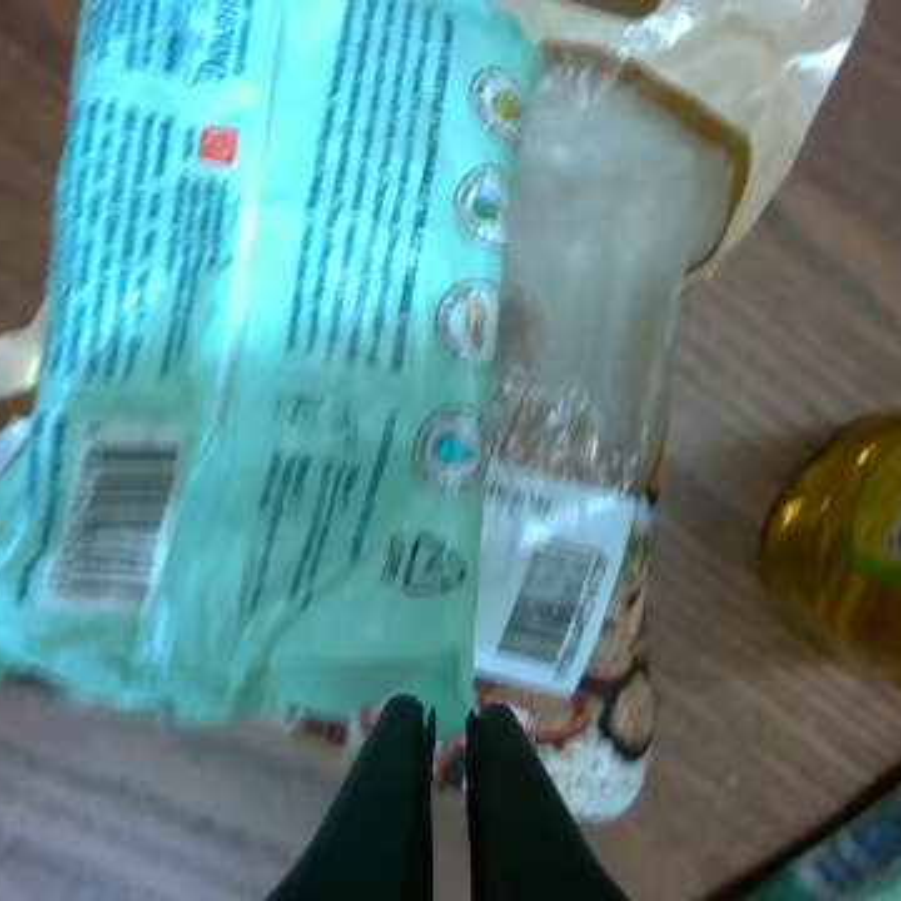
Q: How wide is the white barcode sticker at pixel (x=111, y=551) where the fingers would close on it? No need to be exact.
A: Just about 13mm.
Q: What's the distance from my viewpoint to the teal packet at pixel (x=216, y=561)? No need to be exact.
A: Maybe 116mm.
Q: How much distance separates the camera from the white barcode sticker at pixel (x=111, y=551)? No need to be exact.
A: I'd say 115mm.
